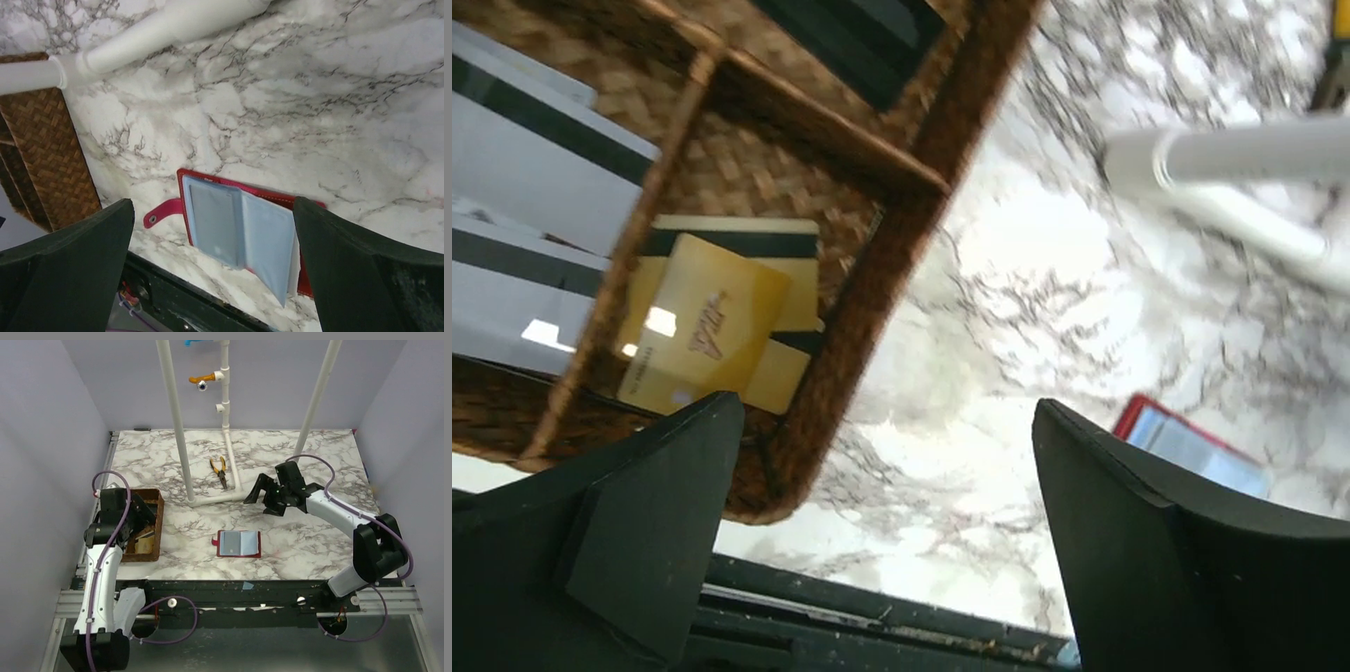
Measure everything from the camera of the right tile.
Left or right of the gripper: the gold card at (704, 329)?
Left
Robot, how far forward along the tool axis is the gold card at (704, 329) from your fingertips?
0.088 meters
